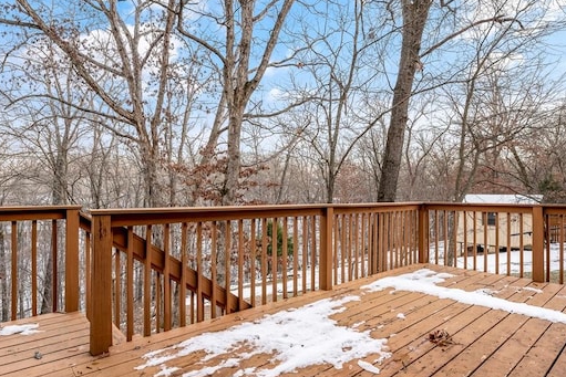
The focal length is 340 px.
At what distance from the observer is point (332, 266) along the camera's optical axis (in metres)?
3.78

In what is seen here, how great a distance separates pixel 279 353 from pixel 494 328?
1.72 metres

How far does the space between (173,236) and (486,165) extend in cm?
963

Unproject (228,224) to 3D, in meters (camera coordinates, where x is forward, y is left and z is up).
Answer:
(2.91, 0.46, -0.31)

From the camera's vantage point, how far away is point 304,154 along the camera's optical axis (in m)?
11.1

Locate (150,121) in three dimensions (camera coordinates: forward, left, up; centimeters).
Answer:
(799, 305, 155)

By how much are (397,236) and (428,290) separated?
3.83 feet

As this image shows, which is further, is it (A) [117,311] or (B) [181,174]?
(B) [181,174]

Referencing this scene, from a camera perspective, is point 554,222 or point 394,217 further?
point 554,222

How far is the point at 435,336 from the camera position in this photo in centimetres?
244

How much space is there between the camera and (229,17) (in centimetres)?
614

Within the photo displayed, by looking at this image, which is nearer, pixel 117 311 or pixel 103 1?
pixel 117 311

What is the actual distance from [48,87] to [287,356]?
8.25 m

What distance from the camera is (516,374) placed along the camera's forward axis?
194 cm

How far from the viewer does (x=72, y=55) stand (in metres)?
6.81

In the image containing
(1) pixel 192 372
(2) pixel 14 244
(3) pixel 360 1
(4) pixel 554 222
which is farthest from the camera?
(4) pixel 554 222

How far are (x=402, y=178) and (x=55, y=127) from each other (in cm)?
1143

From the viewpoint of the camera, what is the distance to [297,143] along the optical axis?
9.94 m

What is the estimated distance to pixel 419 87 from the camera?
7.49 metres

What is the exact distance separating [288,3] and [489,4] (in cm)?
398

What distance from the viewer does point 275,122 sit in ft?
29.8

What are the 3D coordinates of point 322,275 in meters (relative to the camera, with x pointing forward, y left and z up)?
(3.72, -0.44, -0.96)

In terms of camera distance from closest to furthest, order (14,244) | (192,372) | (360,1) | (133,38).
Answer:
1. (192,372)
2. (14,244)
3. (360,1)
4. (133,38)
